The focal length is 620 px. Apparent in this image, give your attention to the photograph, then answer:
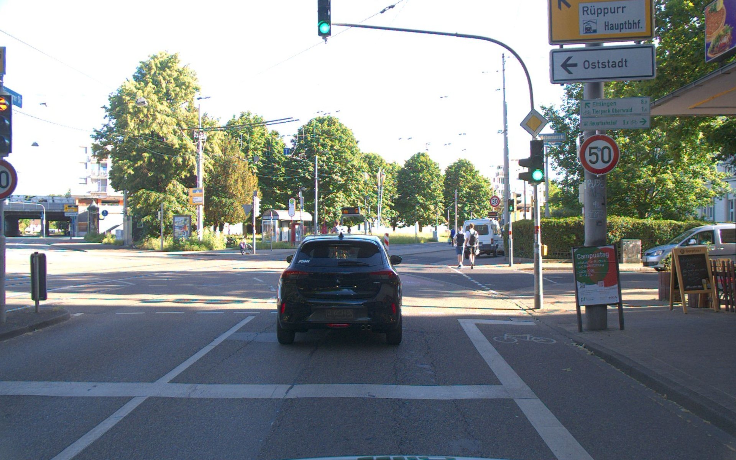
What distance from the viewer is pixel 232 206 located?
54.5 metres

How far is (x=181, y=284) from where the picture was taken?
1716cm

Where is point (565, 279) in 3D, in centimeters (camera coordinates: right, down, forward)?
(625, 166, 2015)

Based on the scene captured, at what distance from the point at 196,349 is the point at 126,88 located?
1764 inches

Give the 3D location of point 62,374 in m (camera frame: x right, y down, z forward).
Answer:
(-3.20, 1.46, 6.37)

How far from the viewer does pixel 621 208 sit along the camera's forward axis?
3353cm

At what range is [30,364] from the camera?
6.93 metres

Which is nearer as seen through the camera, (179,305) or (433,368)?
(433,368)

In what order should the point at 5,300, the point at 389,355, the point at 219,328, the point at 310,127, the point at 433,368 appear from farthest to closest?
the point at 310,127
the point at 5,300
the point at 219,328
the point at 389,355
the point at 433,368

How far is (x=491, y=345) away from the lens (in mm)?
8361

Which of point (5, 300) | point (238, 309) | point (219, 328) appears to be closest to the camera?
point (219, 328)

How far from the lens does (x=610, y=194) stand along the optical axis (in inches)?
1211

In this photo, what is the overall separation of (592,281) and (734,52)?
12094 millimetres

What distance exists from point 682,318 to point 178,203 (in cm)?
4676

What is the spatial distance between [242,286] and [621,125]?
34.5 feet

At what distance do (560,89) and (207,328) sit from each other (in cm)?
642

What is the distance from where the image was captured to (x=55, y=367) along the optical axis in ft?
22.1

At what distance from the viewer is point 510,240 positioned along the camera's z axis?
91.1 ft

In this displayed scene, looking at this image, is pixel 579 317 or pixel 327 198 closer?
pixel 579 317

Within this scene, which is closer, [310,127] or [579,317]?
[579,317]

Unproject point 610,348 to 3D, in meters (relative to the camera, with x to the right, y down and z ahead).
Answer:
(2.99, 1.47, 7.84)

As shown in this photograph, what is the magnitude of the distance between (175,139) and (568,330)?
146 feet

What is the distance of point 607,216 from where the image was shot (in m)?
29.1
